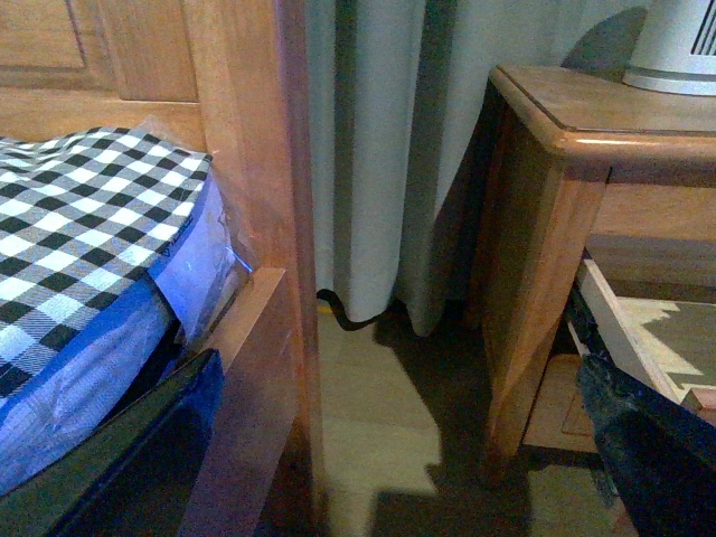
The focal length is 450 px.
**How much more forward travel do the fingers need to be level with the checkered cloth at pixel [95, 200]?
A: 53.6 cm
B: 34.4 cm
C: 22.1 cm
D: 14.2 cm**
D

